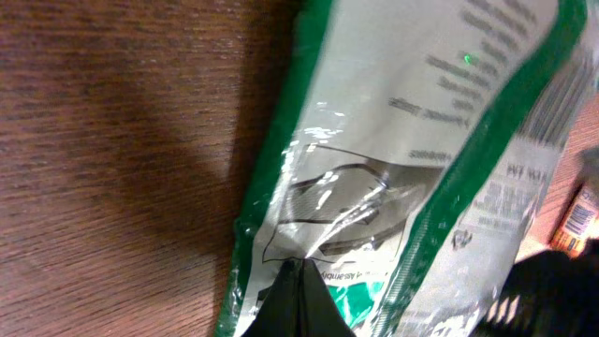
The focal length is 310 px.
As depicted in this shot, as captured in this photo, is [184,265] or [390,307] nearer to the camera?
[184,265]

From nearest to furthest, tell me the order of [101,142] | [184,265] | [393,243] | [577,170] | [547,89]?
[101,142], [184,265], [393,243], [547,89], [577,170]

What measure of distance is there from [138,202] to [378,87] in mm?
70

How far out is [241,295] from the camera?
0.095 meters

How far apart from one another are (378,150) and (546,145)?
0.137m

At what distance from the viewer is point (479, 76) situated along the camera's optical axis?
0.371 ft

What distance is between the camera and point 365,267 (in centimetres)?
11.9

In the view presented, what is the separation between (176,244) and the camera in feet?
0.248

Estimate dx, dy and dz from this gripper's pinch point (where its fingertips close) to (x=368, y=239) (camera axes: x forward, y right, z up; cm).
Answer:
(1.8, 2.6, 0.8)

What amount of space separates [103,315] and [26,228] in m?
0.029

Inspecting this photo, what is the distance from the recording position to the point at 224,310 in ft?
0.310

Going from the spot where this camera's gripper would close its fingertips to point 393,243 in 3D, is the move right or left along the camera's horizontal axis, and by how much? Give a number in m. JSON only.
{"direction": "right", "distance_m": 0.038}

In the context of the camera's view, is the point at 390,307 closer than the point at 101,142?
No

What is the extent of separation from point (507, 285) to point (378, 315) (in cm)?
7.1

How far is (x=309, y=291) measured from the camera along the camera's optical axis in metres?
0.074

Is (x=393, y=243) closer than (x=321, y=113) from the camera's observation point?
No

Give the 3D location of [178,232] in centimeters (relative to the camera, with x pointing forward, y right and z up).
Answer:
(7.5, -3.0, -1.6)

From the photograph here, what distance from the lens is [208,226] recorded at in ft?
0.258

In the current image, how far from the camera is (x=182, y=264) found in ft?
0.257

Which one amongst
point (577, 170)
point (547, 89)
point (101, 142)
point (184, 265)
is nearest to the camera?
point (101, 142)

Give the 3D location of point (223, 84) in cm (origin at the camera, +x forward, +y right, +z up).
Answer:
(6.6, -1.7, 1.8)

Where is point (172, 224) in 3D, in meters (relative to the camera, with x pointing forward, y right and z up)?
(0.073, -0.031, -0.013)

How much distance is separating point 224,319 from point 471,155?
4.64 inches

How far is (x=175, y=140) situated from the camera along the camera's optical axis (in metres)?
0.065

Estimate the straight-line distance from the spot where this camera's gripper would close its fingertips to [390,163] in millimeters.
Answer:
49

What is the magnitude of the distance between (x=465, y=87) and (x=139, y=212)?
0.113 meters

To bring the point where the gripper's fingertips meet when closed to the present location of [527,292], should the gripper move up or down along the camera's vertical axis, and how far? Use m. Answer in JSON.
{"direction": "down", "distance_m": 0.027}
